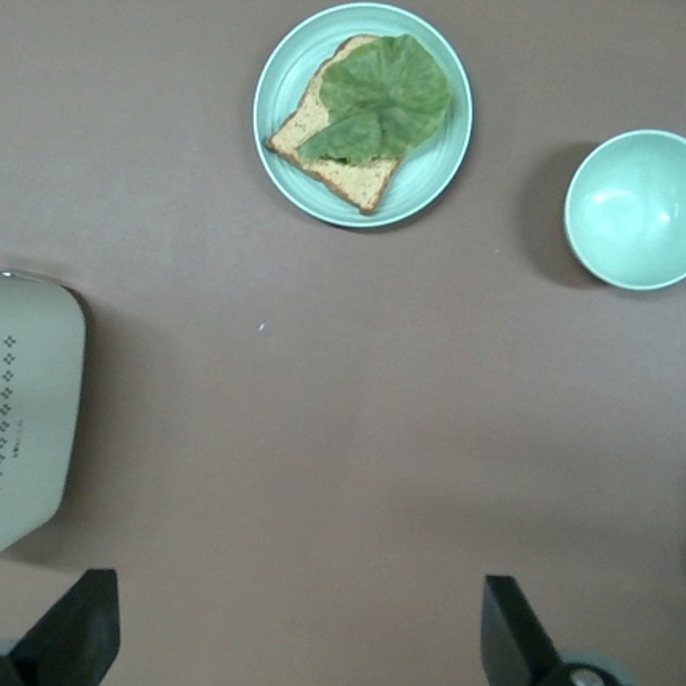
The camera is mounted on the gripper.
depth from camera for the blue plate at (x=311, y=42)
Measure in centimetres. -> 56.8 centimeters
Determine the physical width of the blue plate at (x=311, y=42). Measure in centimetres. -> 20.0 centimeters
Say the depth of the green bowl. Measure in centimetres. -> 56.4 centimeters
